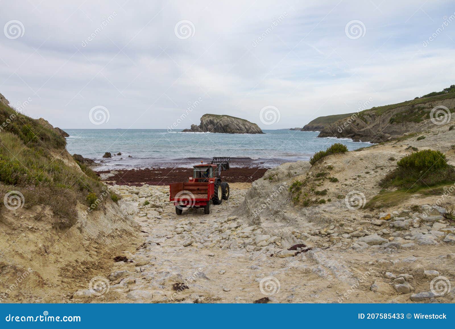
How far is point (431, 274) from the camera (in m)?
5.102
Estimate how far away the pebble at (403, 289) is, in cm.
486.7
